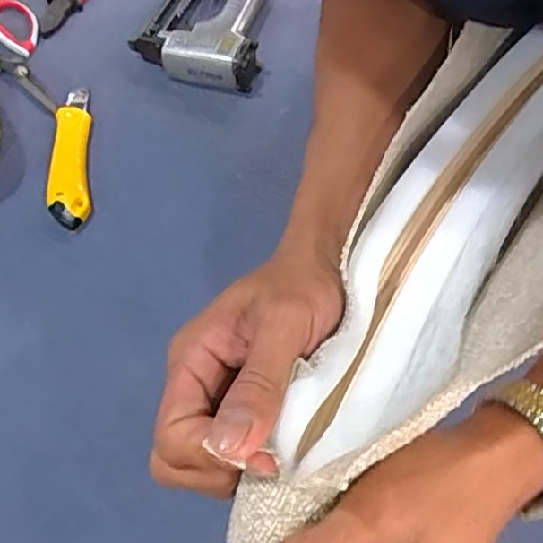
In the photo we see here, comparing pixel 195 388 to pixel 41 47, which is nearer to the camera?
pixel 195 388

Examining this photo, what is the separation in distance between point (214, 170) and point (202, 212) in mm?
51

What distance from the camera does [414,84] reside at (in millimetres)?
364

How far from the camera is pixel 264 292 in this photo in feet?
0.898

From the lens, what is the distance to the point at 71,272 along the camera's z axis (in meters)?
0.551

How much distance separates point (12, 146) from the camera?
0.617 m

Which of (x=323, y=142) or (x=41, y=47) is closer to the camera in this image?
(x=323, y=142)

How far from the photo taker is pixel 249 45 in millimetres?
614

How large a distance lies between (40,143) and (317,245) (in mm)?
416

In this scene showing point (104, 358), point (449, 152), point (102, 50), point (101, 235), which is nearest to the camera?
point (449, 152)

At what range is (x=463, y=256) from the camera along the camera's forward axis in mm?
298

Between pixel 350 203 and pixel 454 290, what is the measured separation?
74 millimetres

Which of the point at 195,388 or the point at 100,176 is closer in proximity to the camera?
the point at 195,388

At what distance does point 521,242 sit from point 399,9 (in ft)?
0.543

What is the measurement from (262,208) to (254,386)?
33.5cm

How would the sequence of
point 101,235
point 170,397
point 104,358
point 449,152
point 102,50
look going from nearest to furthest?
point 170,397 → point 449,152 → point 104,358 → point 101,235 → point 102,50

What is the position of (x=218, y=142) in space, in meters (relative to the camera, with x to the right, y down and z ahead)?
(-0.052, -0.127, 0.616)

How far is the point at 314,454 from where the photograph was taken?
0.255 meters

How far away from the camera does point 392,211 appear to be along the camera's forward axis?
1.026 feet

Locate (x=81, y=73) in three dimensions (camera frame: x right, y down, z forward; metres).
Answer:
(-0.198, -0.207, 0.654)

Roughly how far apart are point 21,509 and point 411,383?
1.064 ft

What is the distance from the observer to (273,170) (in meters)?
0.591

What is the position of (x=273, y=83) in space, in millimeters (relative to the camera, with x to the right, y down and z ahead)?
(2, -195, 643)
